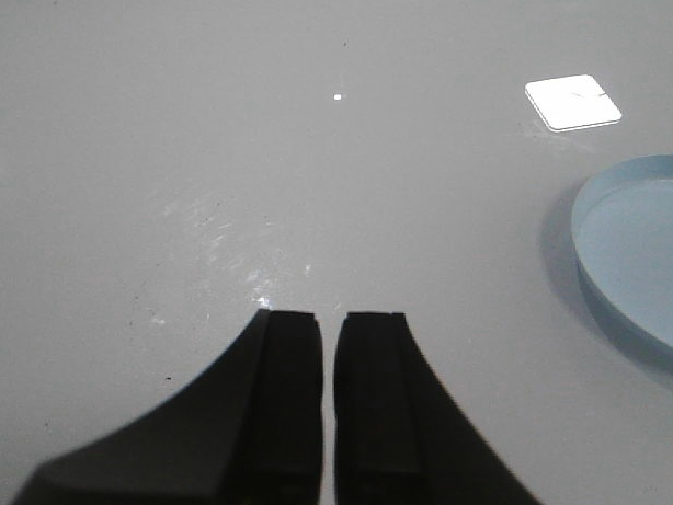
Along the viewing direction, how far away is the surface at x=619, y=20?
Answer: 57.6 centimetres
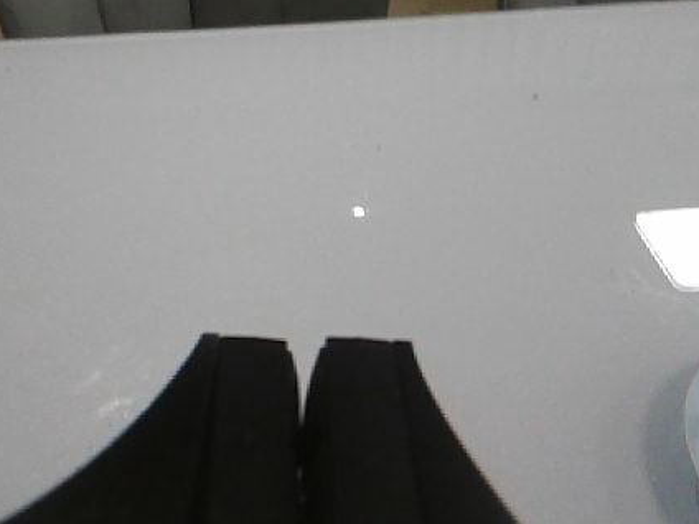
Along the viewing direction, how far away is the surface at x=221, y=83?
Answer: 74.2 centimetres
